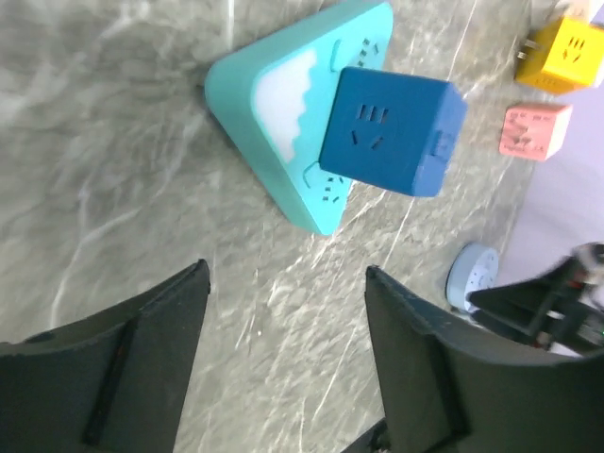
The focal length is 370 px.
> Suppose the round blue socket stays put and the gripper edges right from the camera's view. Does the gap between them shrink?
Yes
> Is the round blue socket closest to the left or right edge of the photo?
Right
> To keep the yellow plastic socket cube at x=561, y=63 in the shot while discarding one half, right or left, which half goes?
Left
